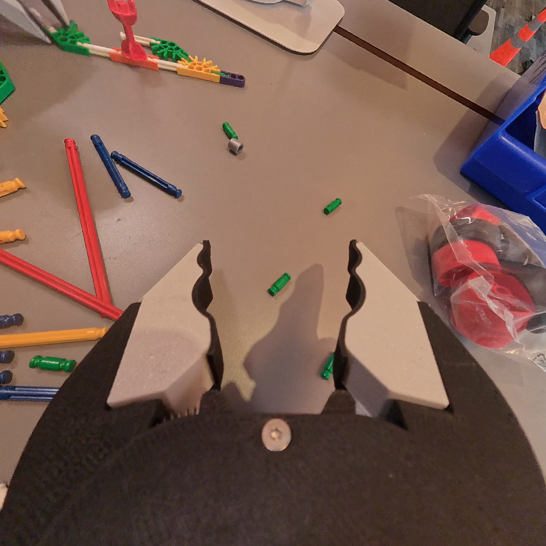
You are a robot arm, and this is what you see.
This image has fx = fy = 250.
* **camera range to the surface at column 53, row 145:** 17.3cm.
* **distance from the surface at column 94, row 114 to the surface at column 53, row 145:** 4.1cm.
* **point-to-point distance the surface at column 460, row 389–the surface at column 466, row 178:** 28.3cm.
